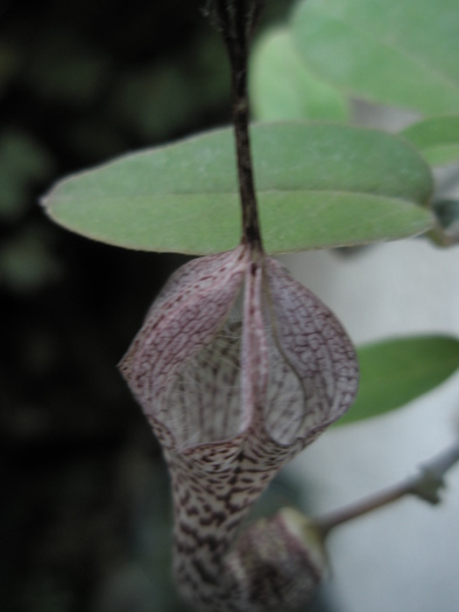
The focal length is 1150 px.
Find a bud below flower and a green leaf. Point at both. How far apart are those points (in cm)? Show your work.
Bud below flower: pixel (277, 563), depth ~ 9.5 cm
Green leaf: pixel (288, 189), depth ~ 8.4 cm
Gap in the image plane ~ 3.0 cm
Depth gap = 9.5 - 8.4 = 1.1 cm
Total distance = sqrt(gap in the image plane**2 + depth gap**2) = sqrt(3.0**2 + 1.1**2) = 3.2 cm
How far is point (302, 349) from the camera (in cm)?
7.7
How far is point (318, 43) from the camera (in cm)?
10.4
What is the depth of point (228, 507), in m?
0.08
